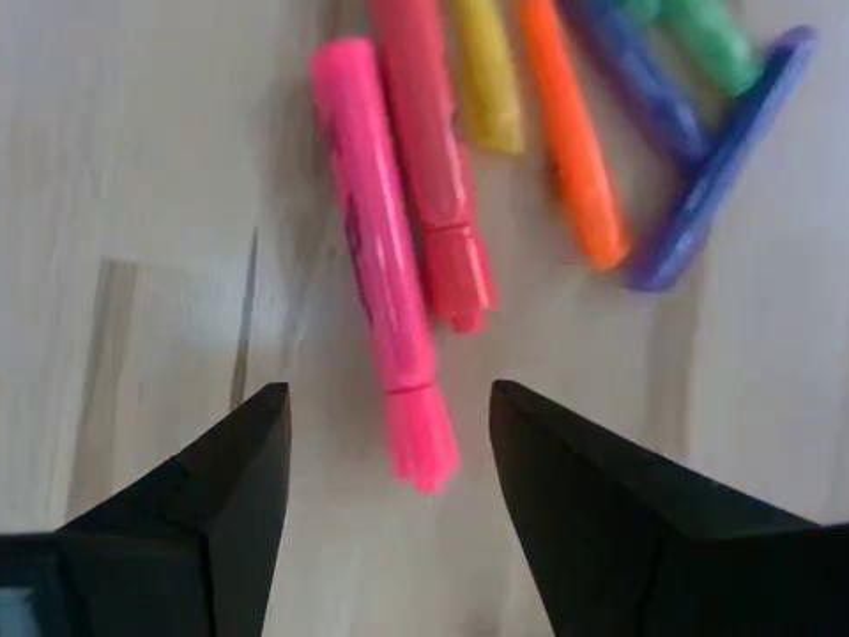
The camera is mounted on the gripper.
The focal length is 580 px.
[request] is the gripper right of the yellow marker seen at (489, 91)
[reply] no
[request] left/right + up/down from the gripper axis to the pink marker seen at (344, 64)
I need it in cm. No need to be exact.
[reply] In the gripper frame, pointing the fingers straight at the pink marker seen at (344, 64) calls for a shift of 1 cm left and 6 cm up.
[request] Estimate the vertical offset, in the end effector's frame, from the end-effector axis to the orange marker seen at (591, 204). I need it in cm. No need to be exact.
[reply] The gripper's vertical error to the orange marker seen at (591, 204), expressed in its own frame, is 3 cm up.
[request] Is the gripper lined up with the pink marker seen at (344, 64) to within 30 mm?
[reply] no
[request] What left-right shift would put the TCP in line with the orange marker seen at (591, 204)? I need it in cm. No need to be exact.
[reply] Roughly 6 cm right for the orange marker seen at (591, 204).
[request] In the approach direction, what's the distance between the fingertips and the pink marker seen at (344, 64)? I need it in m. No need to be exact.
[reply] 0.07 m.
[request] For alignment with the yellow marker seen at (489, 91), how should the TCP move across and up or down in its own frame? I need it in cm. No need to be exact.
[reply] The sideways and vertical offset from the gripper's axis to the yellow marker seen at (489, 91) is 3 cm right and 6 cm up.
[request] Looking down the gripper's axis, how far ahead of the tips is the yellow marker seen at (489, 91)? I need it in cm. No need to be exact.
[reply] Around 8 cm to go.
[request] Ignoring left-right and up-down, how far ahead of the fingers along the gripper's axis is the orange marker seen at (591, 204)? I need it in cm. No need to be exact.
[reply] 6 cm or so.
